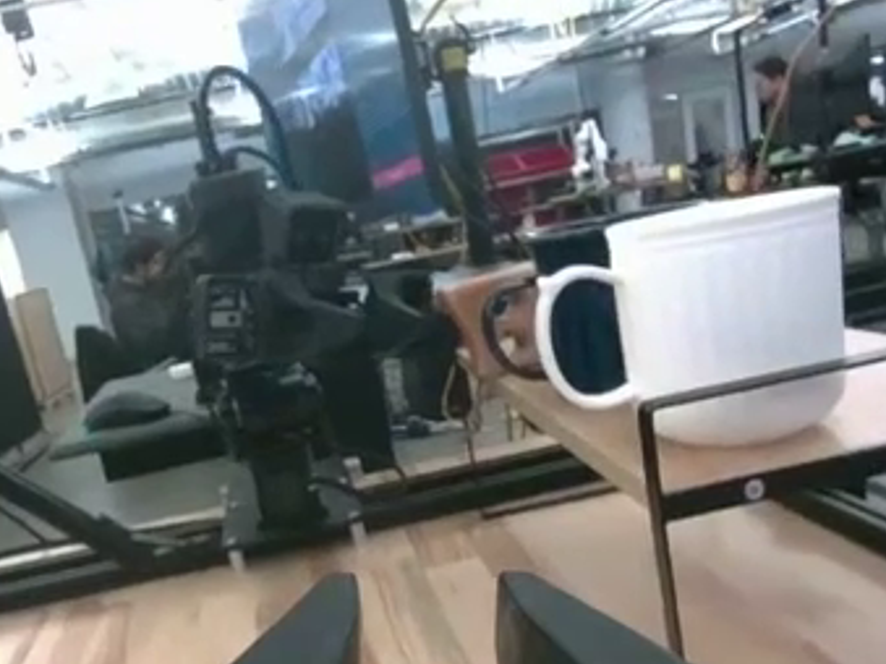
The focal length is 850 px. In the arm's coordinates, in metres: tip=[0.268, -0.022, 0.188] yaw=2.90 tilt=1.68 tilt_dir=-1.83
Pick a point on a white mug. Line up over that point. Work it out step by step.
White mug: pixel (722, 273)
Where the gripper would land: below the image
Error right in the image ≈ 0.132 m
Error up in the image ≈ 0.217 m
Image right, in the arm's axes = (cos(yaw), sin(yaw)) = (cos(2.90), sin(2.90)) = (-0.971, 0.239)
Image up, in the arm's axes = (-sin(yaw), cos(yaw)) = (-0.239, -0.971)
Move = error right * image right + error up * image up = 0.132 * (-0.971, 0.239) + 0.217 * (-0.239, -0.971) = (-0.180, -0.179) m
Goal = tip + move = (0.268, -0.022) + (-0.180, -0.179) = (0.088, -0.201) m
Length of the move = sqrt((-0.180)^2 + (-0.179)^2) = 0.254 m
Lined up before the move (within 0.02 m)? 0.254 >= 0.02, so no
